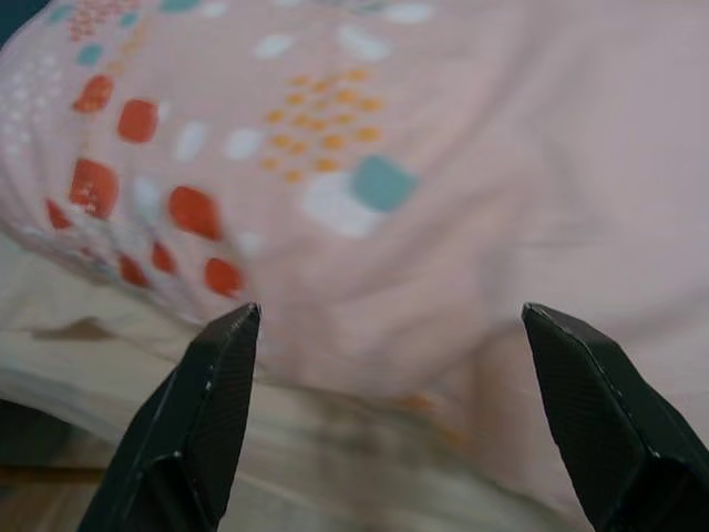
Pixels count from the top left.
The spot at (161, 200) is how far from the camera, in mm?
201 mm from the camera.

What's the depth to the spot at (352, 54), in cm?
About 18.1 cm from the camera.

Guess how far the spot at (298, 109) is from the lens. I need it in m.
About 0.178 m.

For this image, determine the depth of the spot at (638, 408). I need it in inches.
Approximately 2.9 in.

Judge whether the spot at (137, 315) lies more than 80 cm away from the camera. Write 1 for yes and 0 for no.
0

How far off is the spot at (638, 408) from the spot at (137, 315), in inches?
Roughly 15.7 in in a straight line.

